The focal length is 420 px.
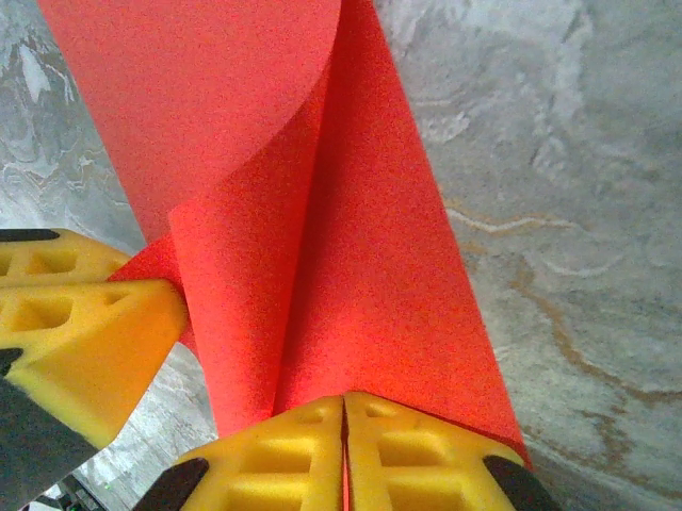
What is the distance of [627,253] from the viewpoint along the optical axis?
50 millimetres

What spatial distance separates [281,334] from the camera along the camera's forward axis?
0.303 feet

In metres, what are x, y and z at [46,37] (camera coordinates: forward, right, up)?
(0.129, -0.093, 0.069)

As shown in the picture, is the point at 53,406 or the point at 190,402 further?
the point at 190,402

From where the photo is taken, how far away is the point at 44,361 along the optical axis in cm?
8.2

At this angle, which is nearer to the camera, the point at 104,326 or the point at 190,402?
the point at 104,326

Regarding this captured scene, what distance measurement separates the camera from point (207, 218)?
0.246 feet

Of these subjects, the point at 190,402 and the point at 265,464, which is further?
the point at 190,402

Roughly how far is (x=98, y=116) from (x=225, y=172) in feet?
0.199

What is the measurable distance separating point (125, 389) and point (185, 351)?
0.041 metres

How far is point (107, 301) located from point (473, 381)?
0.084m

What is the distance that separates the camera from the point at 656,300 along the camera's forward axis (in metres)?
0.049

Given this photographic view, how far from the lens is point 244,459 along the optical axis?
0.217 feet

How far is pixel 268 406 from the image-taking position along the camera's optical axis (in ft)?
0.346

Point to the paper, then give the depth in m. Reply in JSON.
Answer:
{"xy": [373, 245], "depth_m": 0.072}

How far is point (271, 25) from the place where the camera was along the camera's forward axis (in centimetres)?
7.1

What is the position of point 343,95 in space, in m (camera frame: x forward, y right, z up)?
(0.066, 0.000, 0.026)
